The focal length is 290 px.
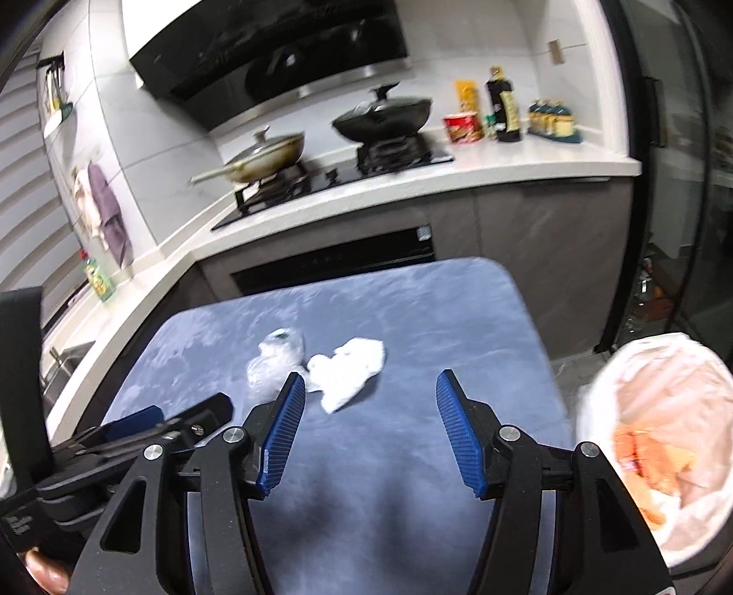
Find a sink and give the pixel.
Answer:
[66, 362]

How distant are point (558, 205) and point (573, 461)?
738mm

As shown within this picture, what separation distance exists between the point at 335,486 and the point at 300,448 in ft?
0.181

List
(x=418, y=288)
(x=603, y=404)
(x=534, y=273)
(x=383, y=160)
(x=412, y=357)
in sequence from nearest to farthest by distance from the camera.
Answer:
(x=603, y=404) → (x=412, y=357) → (x=418, y=288) → (x=534, y=273) → (x=383, y=160)

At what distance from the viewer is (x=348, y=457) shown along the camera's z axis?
224mm

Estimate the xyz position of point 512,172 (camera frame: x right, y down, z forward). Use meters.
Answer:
(0.330, -0.288, 0.554)

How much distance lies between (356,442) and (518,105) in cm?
129.7

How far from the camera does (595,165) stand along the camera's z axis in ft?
1.625

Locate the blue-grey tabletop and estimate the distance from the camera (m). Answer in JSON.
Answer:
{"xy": [416, 320], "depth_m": 0.340}

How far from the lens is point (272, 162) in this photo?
80.8 cm

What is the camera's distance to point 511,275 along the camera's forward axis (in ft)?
2.405

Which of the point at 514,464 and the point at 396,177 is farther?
the point at 396,177

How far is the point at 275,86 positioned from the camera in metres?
0.873

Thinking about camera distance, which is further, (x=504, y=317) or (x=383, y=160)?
(x=383, y=160)

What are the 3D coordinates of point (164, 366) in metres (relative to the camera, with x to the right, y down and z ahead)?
(-0.359, 0.119, 0.410)

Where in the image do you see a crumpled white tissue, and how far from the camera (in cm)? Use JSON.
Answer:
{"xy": [350, 371], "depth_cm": 27.5}

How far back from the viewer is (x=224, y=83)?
811 millimetres

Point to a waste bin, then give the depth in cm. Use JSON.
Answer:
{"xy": [597, 390], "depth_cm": 18.7}

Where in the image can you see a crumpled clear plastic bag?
[276,362]

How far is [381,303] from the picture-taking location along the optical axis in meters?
0.387

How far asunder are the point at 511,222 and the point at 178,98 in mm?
1275

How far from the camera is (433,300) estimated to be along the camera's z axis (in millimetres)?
362
